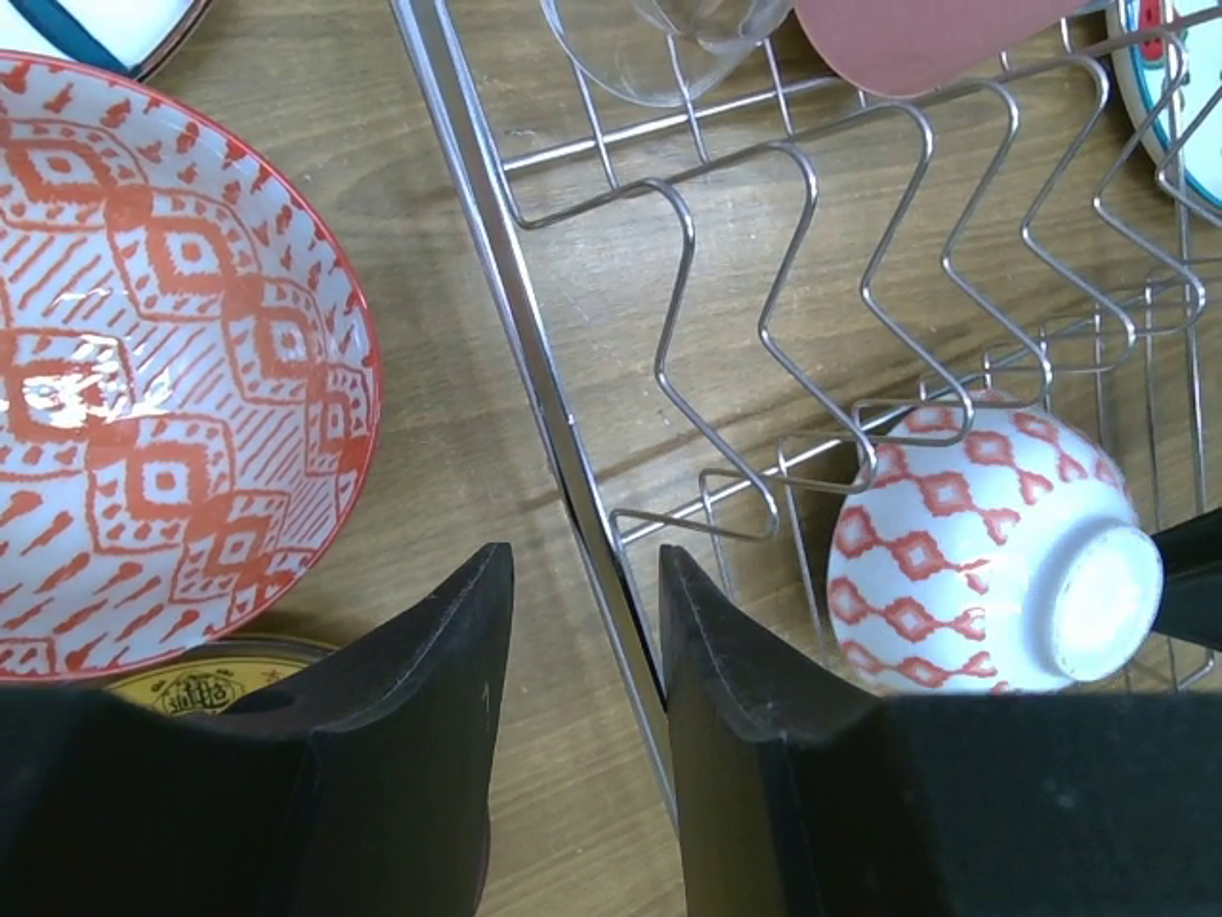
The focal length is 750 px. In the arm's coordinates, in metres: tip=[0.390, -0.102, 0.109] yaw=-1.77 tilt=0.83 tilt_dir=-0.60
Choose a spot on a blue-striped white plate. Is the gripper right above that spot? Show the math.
Blue-striped white plate: at (121, 37)
Where the gripper would land: (482, 493)
Error right in the image: about -0.084 m
Error up in the image: about 0.115 m
Image right, in the arm's axes = (cos(yaw), sin(yaw)) = (cos(-1.77), sin(-1.77)) = (-0.198, -0.980)
Image up, in the arm's axes = (-sin(yaw), cos(yaw)) = (0.980, -0.198)
Move = error right * image right + error up * image up = -0.084 * (-0.198, -0.980) + 0.115 * (0.980, -0.198) = (0.129, 0.060) m
Goal = tip + move = (0.390, -0.102) + (0.129, 0.060) = (0.519, -0.042) m
Distance to move = sqrt(0.129^2 + 0.060^2) = 0.142 m
Lined up (within 0.02 m)? 0.142 >= 0.02, so no
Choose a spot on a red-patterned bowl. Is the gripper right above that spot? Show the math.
Red-patterned bowl: at (193, 371)
Where the gripper would land: (482, 493)
Error right in the image: about -0.075 m
Error up in the image: about 0.039 m
Image right, in the arm's axes = (cos(yaw), sin(yaw)) = (cos(-1.77), sin(-1.77)) = (-0.198, -0.980)
Image up, in the arm's axes = (-sin(yaw), cos(yaw)) = (0.980, -0.198)
Move = error right * image right + error up * image up = -0.075 * (-0.198, -0.980) + 0.039 * (0.980, -0.198) = (0.053, 0.066) m
Goal = tip + move = (0.390, -0.102) + (0.053, 0.066) = (0.443, -0.036) m
Distance to move = sqrt(0.053^2 + 0.066^2) = 0.085 m
Lined up (within 0.02 m)? 0.085 >= 0.02, so no
